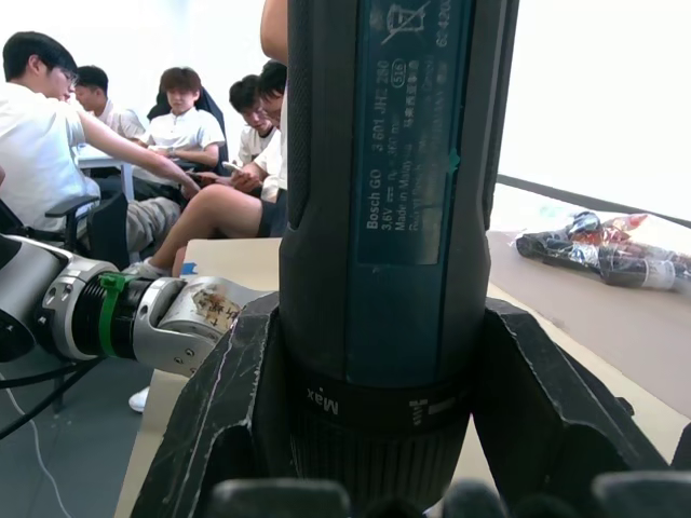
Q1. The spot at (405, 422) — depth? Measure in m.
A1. Maybe 0.07m.

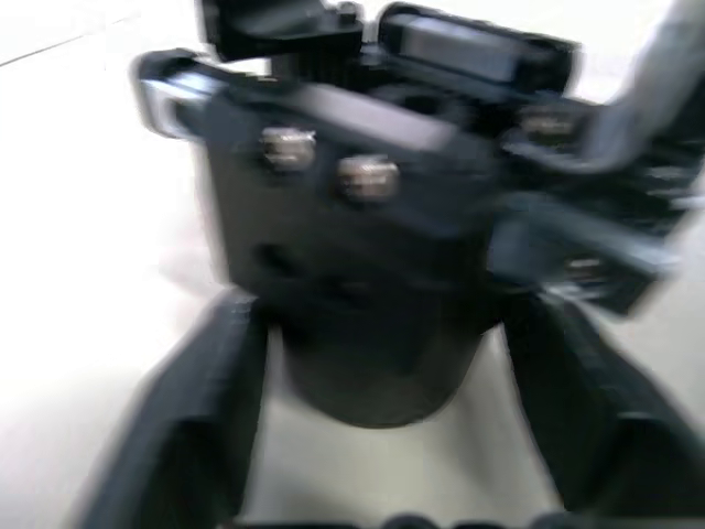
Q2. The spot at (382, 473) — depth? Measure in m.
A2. Maybe 0.09m.

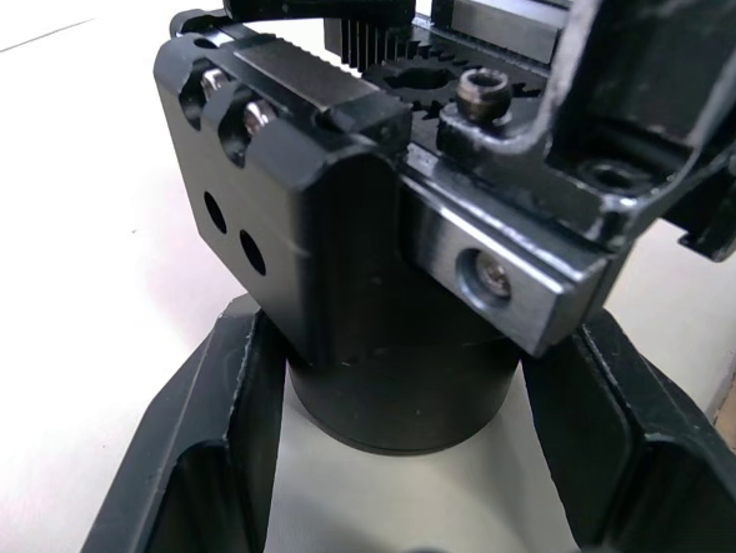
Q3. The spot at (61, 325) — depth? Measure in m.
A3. Maybe 0.11m.

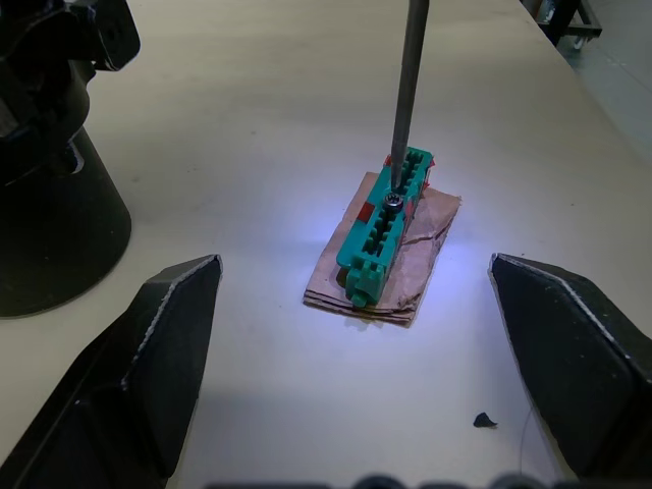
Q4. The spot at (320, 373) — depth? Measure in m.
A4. Maybe 0.09m.

